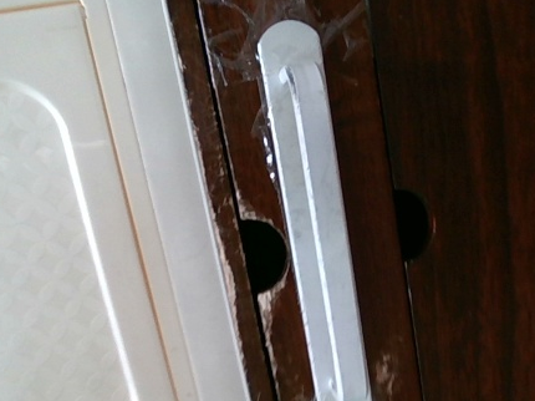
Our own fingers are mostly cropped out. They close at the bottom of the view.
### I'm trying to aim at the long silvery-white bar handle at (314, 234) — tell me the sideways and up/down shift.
2.7 centimetres right, 4.1 centimetres up

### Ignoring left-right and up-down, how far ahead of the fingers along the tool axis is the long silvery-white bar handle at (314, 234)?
Approximately 8.6 centimetres

